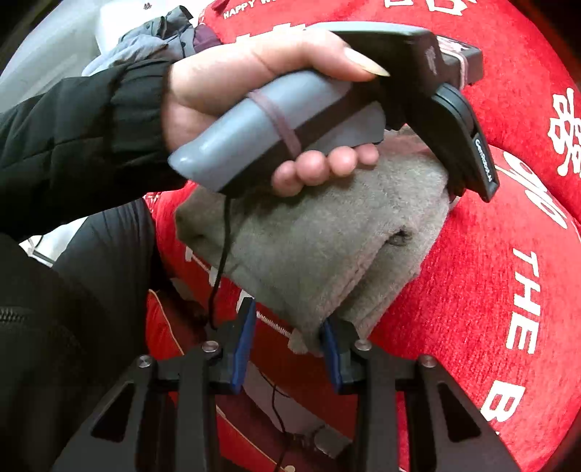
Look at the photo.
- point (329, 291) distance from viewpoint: 11 cm
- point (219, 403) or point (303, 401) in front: point (303, 401)
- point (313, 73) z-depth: 8 cm
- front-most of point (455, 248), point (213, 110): point (213, 110)
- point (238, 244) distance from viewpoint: 15 cm
